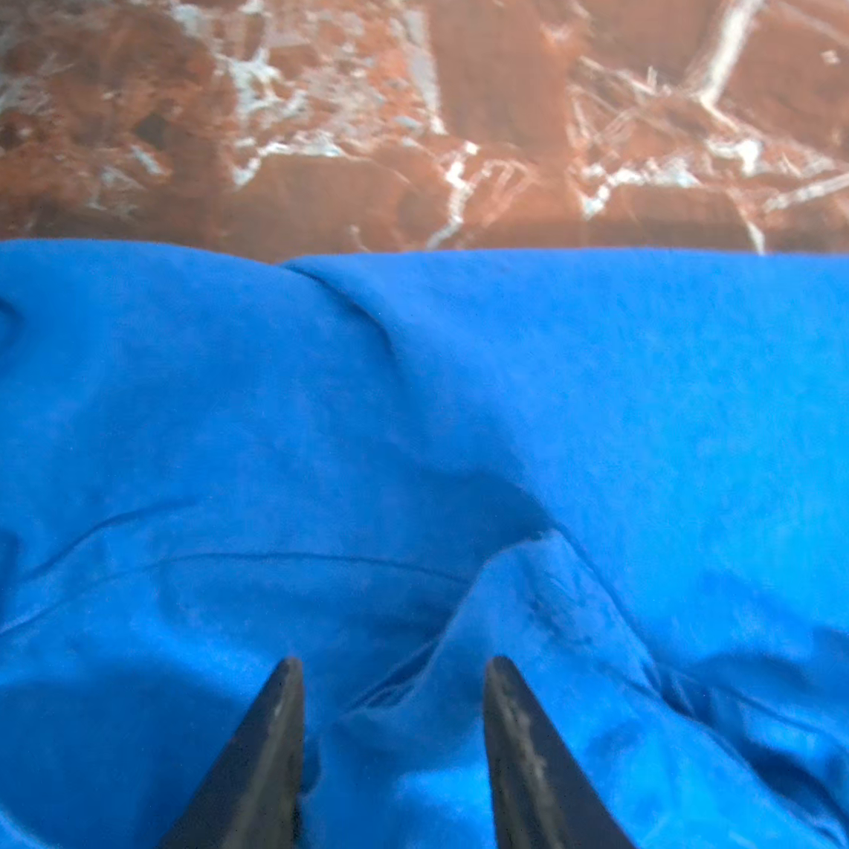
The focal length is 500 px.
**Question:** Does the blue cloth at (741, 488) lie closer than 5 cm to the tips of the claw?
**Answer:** No

